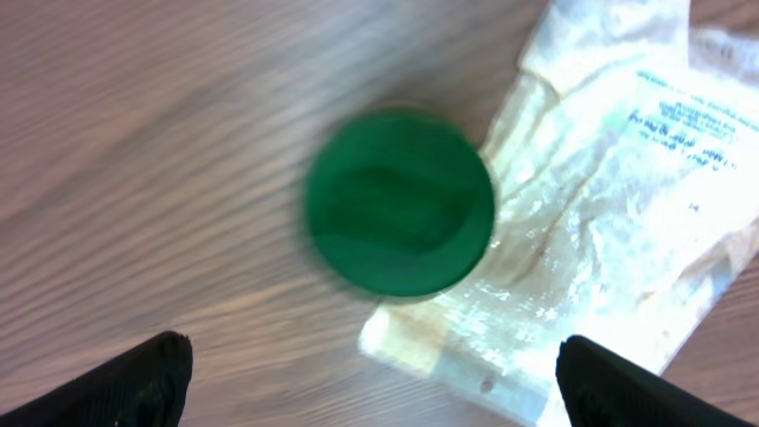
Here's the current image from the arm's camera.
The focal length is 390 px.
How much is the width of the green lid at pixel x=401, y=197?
About 6.1 cm.

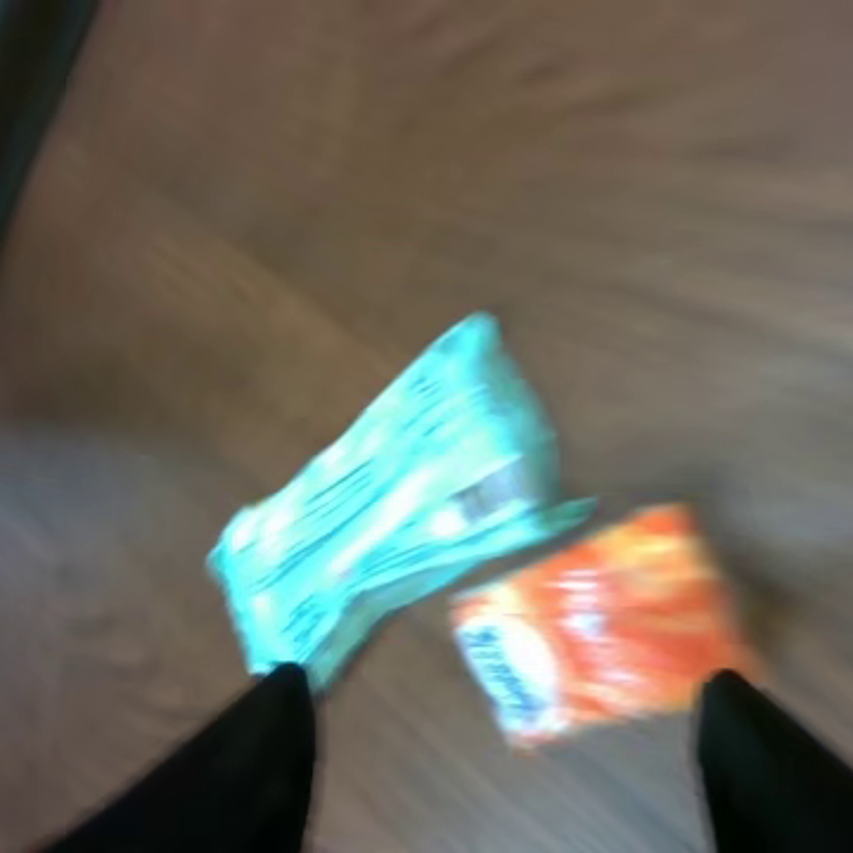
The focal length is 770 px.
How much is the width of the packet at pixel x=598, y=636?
About 4.8 cm.

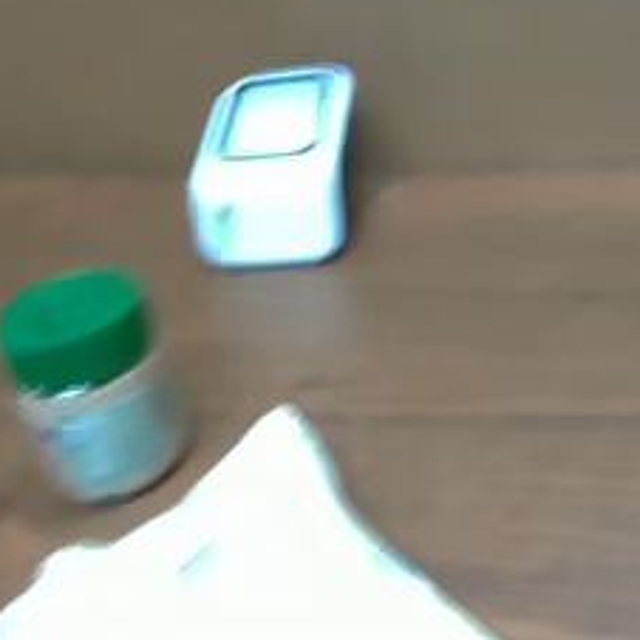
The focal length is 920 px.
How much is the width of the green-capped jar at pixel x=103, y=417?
About 6.3 cm.

